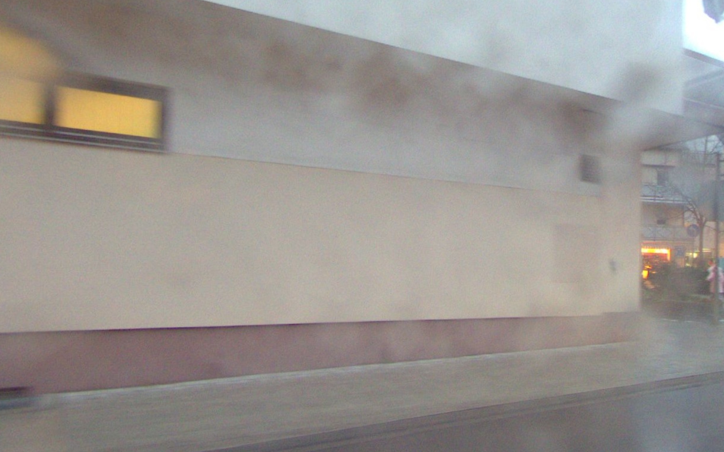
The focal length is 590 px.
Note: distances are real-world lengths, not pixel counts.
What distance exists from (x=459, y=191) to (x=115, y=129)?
429 centimetres

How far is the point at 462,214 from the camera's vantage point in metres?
8.25

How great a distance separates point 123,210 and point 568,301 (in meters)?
6.37

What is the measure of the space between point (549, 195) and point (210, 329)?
5290 mm

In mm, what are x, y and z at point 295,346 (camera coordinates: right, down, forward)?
(-776, 1410, 7240)

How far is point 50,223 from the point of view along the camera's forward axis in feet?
20.7

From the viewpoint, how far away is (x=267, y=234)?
23.5 feet

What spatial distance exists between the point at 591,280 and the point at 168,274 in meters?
6.33

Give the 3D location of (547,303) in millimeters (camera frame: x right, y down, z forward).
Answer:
(2878, 1162, 8800)

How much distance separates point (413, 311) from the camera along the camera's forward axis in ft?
25.8

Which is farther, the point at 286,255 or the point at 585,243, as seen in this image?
the point at 585,243

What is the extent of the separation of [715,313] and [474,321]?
7.46 meters

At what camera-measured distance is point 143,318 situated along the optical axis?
21.6 ft

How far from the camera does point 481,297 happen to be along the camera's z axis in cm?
831

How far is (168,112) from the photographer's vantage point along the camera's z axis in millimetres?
6810

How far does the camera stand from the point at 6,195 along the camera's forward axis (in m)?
6.19

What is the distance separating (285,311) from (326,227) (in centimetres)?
111

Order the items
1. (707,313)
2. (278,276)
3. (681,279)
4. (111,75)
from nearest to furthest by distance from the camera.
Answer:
(111,75)
(278,276)
(707,313)
(681,279)

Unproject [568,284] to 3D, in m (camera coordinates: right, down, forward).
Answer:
(3.30, 0.89, 9.00)

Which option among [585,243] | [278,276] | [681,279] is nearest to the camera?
[278,276]

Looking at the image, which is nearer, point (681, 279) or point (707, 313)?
point (707, 313)

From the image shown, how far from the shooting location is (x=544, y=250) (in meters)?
8.81
